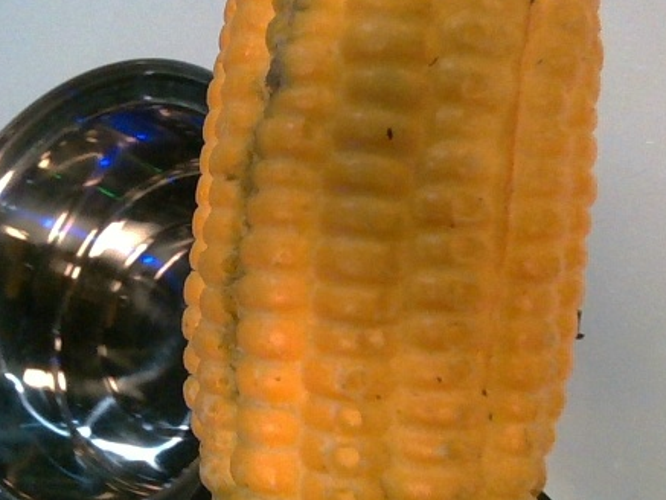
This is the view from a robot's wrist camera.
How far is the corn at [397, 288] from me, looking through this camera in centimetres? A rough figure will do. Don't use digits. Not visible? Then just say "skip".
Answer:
Six centimetres
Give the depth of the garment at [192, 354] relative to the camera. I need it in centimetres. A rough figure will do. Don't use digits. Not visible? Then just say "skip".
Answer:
skip
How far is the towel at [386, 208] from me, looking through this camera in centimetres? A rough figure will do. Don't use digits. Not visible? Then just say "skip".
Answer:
skip
